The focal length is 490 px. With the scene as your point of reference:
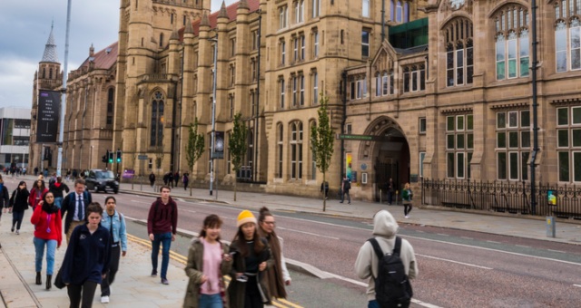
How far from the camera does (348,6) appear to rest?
35.1 m

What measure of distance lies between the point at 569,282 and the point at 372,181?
2317 cm

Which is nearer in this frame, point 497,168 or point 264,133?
point 497,168

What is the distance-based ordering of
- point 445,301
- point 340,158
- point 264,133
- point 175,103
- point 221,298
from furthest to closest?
1. point 175,103
2. point 264,133
3. point 340,158
4. point 445,301
5. point 221,298

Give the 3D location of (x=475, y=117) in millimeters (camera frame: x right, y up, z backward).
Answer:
(9441, 1879, -25219)

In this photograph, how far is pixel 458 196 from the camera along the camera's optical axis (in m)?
25.8

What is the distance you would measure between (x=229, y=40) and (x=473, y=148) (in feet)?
115

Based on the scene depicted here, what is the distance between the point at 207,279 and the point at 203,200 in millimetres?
29316

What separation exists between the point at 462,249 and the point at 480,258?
1.56m

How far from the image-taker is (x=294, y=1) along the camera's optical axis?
39.2m

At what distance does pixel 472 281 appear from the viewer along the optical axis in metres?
9.27

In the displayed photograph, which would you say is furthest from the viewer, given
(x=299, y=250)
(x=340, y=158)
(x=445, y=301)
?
(x=340, y=158)

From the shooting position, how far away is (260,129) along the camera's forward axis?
47344 mm

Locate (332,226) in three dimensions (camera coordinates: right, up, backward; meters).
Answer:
(1.63, -2.78, -19.02)

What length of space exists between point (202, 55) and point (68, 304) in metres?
51.8

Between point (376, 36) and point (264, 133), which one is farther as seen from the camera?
point (264, 133)

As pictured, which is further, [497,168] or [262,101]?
[262,101]

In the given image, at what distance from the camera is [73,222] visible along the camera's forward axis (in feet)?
31.9

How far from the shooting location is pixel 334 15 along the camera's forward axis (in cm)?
3462

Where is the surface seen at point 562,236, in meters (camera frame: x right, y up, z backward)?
(9.24, -2.82, -16.77)

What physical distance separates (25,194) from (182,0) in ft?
208

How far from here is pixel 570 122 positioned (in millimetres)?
21984

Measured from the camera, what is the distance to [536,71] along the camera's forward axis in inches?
894
